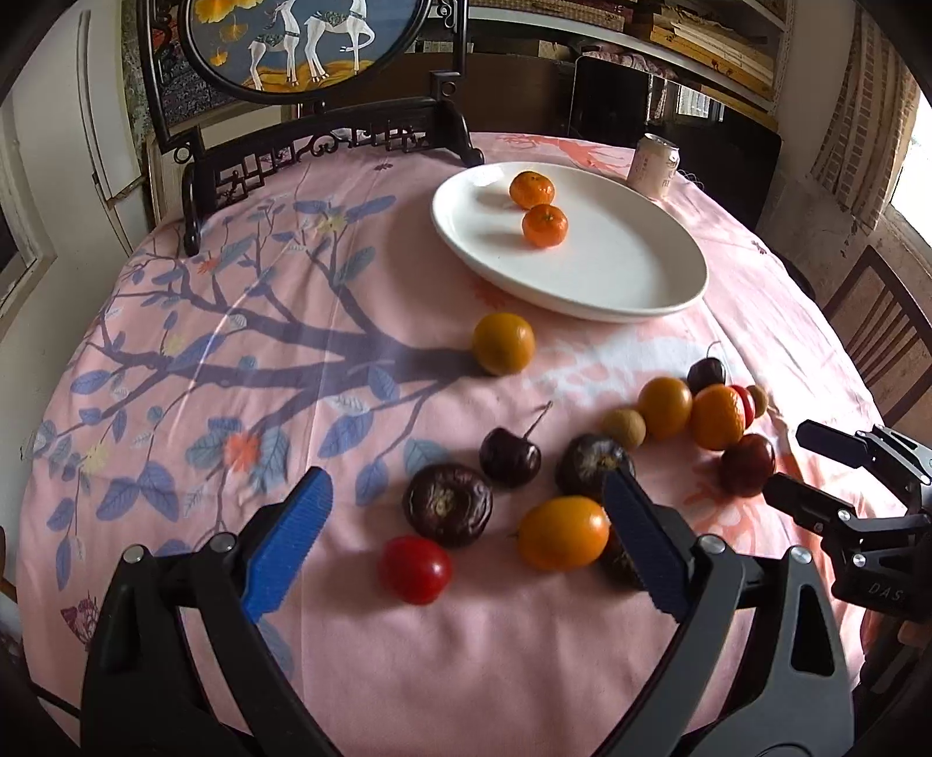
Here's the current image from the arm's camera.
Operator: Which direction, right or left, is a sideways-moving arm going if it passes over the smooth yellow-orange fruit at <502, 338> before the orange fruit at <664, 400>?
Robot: right
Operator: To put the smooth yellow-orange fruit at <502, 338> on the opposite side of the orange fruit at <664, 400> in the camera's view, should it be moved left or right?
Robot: right
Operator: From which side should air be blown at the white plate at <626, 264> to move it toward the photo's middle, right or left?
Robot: right
